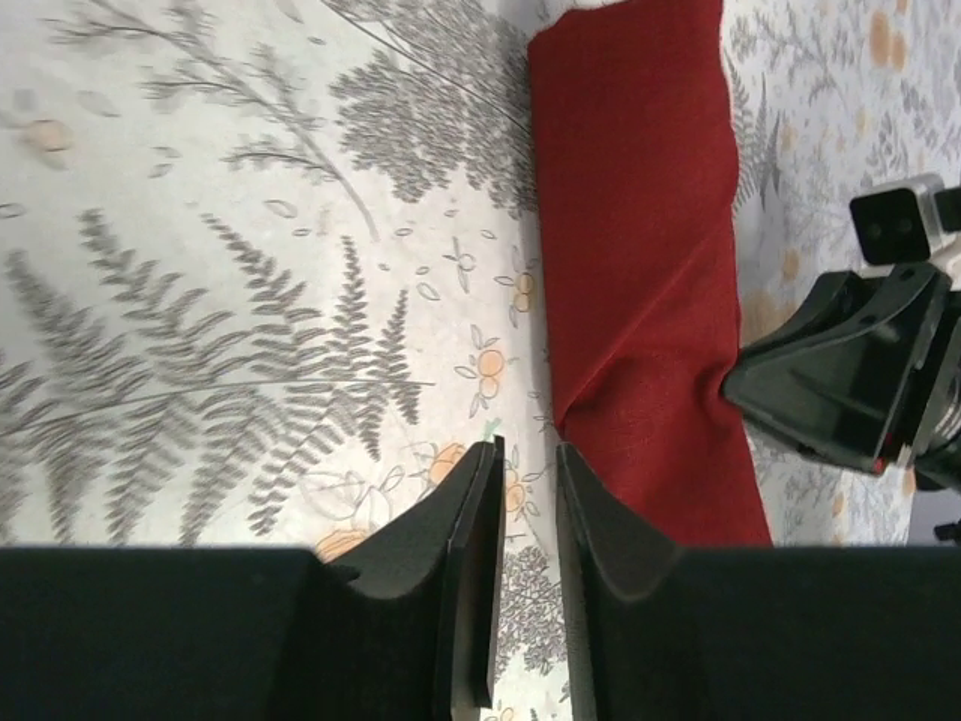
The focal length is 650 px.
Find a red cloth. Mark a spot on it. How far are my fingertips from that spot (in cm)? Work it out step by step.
Where the fingertips would meet: pixel (525, 448), depth ≈ 14.9 cm
Red cloth: pixel (631, 96), depth ≈ 25.0 cm
Ahead = object depth - fingertip depth = 25.0 - 14.9 = 10.1 cm
Right of the fingertips ≈ 4.0 cm
Down from the fingertips ≈ -12.4 cm
Straight-line distance = √(ahead² + right² + down²) = √(10.1² + 4.0² + (-12.4)²) = 16.5 cm
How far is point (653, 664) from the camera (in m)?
0.043
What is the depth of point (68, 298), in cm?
16.4
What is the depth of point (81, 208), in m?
0.164
